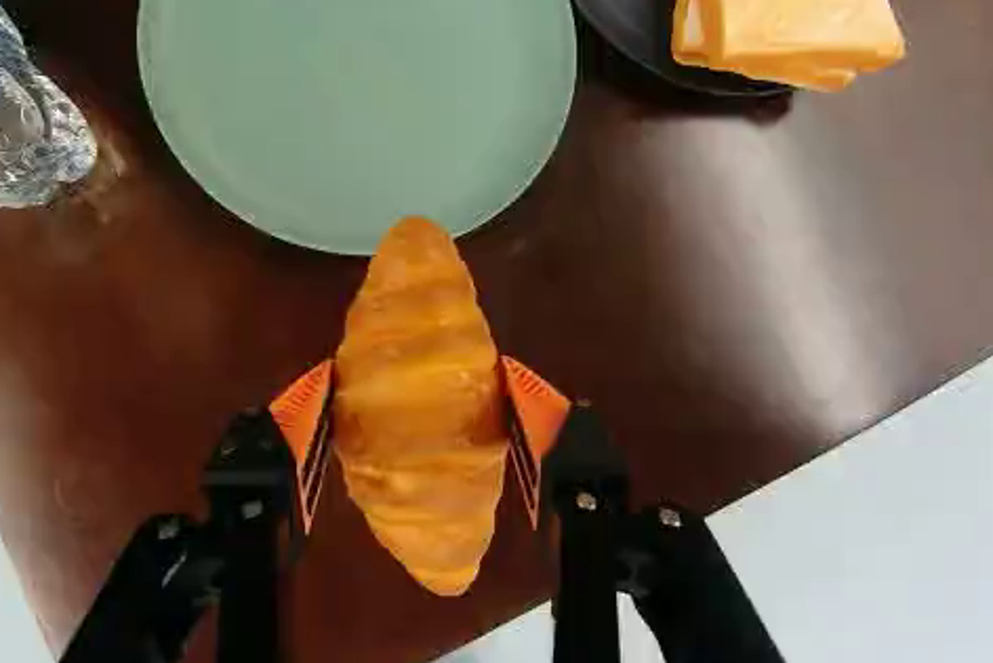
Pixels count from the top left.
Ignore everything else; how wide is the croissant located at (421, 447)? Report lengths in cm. about 5.7 centimeters
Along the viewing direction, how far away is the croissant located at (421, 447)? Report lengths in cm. about 16.7 centimeters
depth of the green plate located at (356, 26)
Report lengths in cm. about 30.7 centimeters
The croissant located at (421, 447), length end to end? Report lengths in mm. about 132 millimeters
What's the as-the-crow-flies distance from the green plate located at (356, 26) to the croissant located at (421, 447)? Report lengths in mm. about 260 millimeters
